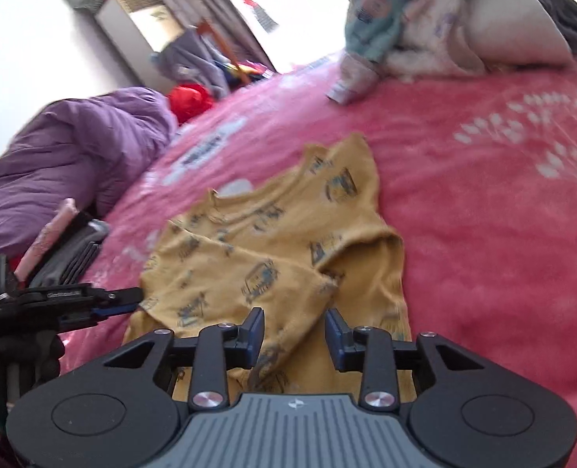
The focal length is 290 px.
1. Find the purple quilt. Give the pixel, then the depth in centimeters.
[70, 149], 72.5 cm
